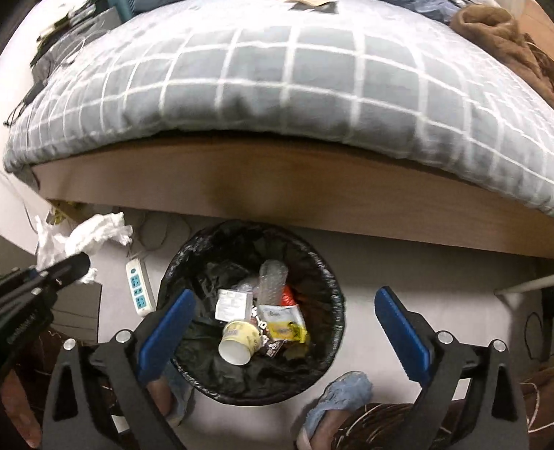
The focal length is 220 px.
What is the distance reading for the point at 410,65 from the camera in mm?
115

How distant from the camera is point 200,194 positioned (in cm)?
30.3

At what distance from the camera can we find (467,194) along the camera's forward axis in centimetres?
18.9

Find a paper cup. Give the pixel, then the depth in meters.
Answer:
[240,342], 0.379 meters

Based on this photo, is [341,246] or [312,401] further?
[341,246]

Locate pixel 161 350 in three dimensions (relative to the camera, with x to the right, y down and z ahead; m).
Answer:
(-0.046, 0.049, 0.070)

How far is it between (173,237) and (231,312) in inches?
12.53

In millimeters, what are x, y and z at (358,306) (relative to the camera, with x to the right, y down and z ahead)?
(208, 208, 523)

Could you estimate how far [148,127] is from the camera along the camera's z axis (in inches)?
6.38

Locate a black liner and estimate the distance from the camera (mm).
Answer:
(329, 282), 307 mm

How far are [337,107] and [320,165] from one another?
0.078 meters

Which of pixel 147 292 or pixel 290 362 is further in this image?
pixel 147 292

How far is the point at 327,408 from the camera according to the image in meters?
0.355

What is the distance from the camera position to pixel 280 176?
0.238m

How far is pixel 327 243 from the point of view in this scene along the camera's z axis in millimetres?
598

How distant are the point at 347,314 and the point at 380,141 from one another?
1.575ft

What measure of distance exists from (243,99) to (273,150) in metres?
0.068

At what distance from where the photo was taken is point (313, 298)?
0.362m

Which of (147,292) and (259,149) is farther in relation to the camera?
(147,292)
